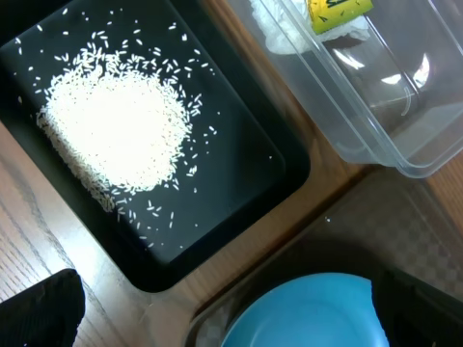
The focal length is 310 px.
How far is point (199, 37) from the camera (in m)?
0.30
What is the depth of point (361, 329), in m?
0.32
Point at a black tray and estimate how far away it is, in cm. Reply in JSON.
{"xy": [255, 168], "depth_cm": 30.8}
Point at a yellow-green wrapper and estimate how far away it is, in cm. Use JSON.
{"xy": [327, 13], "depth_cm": 27.4}
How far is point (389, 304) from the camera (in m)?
0.09
